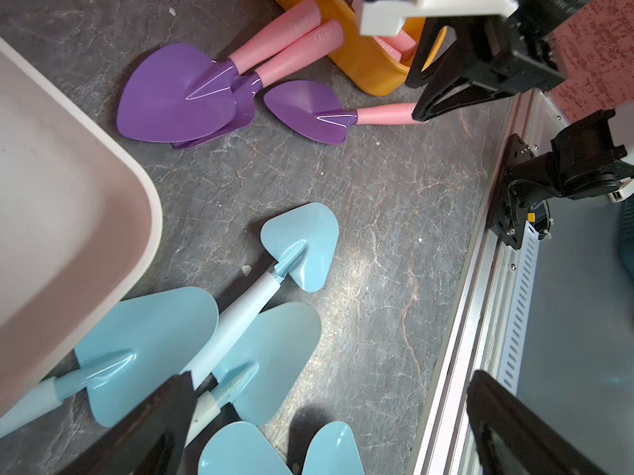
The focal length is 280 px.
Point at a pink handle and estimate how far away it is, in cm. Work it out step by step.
Location: (299, 21)
Edges: (234, 63), (318, 7)
Size in the image = sqrt((318 - 234)**2 + (63 - 7)**2) = 101 px
True size ~ 9.9 cm
Distance = focal length * true size / size in the image = 280 * 9.9 / 101 = 27.4 cm
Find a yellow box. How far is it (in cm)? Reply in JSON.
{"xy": [360, 57], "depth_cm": 31.8}
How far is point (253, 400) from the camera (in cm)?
21.9
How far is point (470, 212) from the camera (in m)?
0.412
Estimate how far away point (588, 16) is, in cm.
51.1
